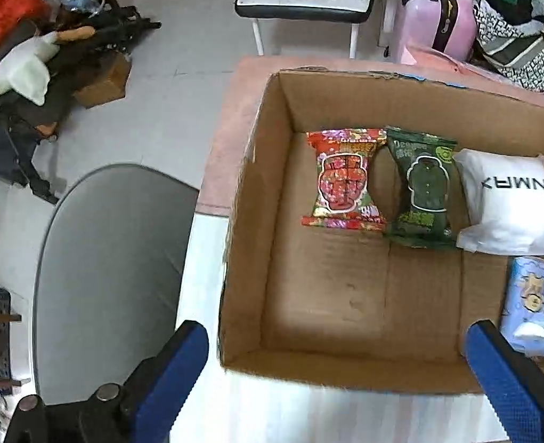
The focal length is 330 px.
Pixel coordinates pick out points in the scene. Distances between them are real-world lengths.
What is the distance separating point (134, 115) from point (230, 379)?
4.486 ft

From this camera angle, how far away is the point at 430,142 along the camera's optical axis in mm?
304

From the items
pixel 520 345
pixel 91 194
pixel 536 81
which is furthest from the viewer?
pixel 536 81

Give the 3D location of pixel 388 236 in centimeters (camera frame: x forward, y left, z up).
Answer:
(29.2, -10.9, -1.4)

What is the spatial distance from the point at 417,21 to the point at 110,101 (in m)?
1.411

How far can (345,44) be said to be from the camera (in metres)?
1.252

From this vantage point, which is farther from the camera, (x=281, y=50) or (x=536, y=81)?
(x=281, y=50)

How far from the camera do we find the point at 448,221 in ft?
0.916

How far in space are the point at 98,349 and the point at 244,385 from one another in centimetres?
16.1

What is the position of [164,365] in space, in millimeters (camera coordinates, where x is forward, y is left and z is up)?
(84, 32, -40)

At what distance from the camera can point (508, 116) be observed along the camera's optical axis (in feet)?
0.797

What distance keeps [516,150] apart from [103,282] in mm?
471

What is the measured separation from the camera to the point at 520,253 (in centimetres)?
25.0

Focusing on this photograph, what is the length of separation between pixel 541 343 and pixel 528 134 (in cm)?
21.7

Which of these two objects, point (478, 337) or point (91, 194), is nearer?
point (478, 337)

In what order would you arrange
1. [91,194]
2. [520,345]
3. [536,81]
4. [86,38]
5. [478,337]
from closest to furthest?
[478,337] < [520,345] < [91,194] < [536,81] < [86,38]

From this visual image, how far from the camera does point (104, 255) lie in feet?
1.014

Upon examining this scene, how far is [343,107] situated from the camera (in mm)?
306

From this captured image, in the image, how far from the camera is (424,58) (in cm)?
77.4

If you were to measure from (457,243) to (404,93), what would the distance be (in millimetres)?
151

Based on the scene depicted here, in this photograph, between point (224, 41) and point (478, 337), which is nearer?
point (478, 337)

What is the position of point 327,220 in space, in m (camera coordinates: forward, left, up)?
(0.299, -0.052, 0.001)

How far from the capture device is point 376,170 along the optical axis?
333mm
